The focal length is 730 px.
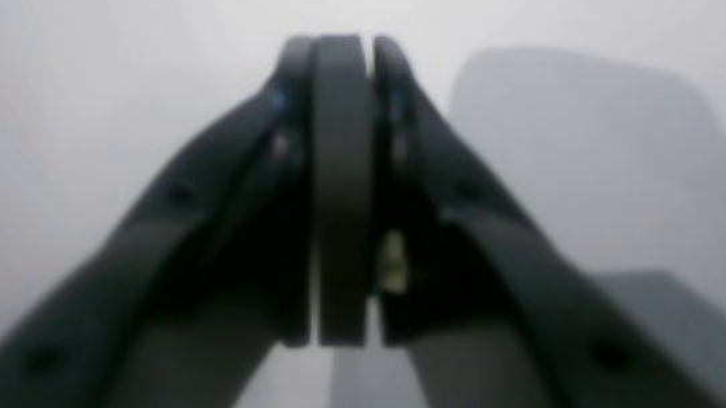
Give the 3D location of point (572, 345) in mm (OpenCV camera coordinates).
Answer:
(18, 12, 65)

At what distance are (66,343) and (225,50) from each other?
98 millimetres

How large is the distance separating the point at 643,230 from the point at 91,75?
125mm

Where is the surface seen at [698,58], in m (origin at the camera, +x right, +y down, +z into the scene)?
(0.052, -0.023, 0.113)

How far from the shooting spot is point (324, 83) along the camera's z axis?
10.0 centimetres

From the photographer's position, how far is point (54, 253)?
0.187m

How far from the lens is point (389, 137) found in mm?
97

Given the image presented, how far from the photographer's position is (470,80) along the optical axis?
0.130 m

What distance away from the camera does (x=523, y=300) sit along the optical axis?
70 millimetres

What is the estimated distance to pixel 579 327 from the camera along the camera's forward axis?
0.067m

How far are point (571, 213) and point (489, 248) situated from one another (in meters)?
0.057

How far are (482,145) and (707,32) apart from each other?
0.133 ft

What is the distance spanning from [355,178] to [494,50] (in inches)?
1.88

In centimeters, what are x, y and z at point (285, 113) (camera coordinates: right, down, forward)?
(-1.1, -1.3, 9.8)

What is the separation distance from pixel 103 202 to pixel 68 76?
3.2 centimetres

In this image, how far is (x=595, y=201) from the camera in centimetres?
12.5

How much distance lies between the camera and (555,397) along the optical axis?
0.061 meters

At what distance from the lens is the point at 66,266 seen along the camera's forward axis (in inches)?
7.35
